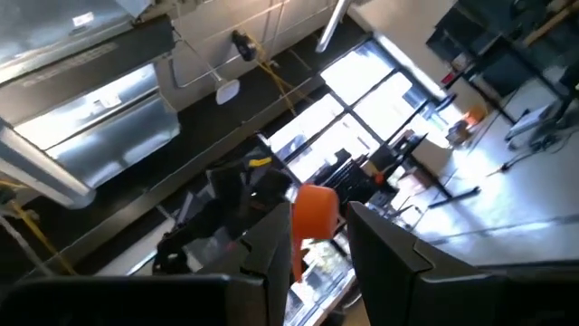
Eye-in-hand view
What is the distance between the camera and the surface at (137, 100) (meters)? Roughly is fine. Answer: Estimated at 2.7 metres.
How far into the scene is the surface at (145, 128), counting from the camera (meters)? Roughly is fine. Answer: Estimated at 2.9 metres.
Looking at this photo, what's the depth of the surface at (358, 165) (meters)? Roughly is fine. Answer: Its depth is about 2.7 metres.
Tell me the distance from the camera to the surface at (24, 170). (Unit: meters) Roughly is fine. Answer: Roughly 2.1 metres from the viewpoint.
